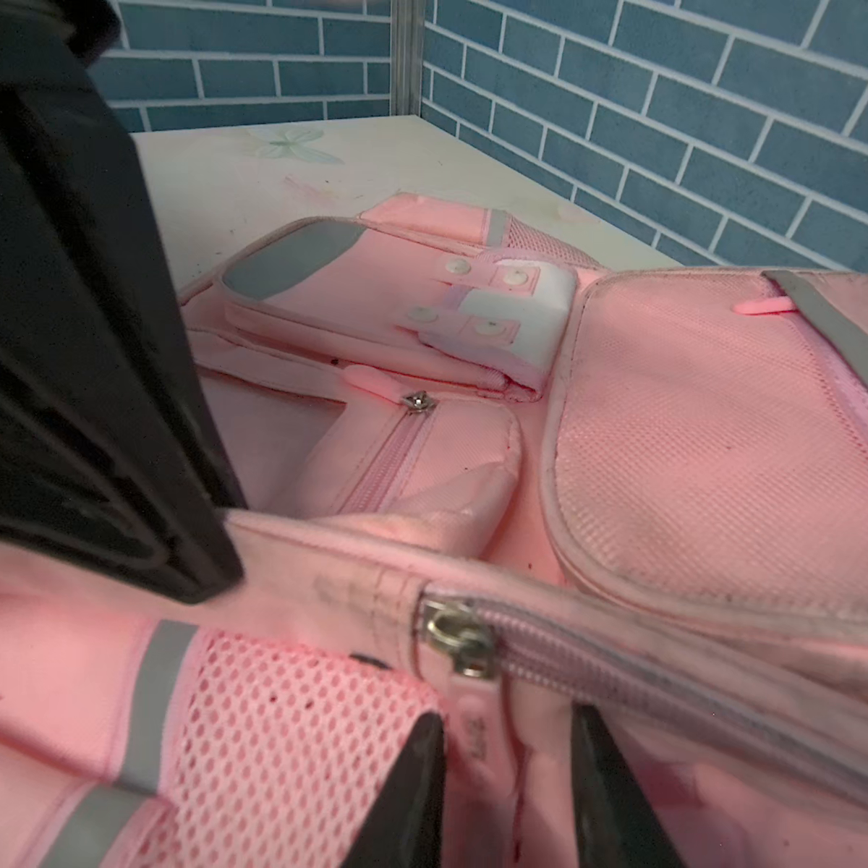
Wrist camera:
**Question:** If a marble started at the main zip @ x=591, y=669 and rolled straight toward the left edge of the photo, would it cross the photo's centre line?
Options: yes | no
**Answer:** yes

**Question:** Which one, the main zip @ x=591, y=669 or the metal slider @ x=455, y=639, is not the rightmost of the two?
Options: the main zip | the metal slider
**Answer:** the metal slider

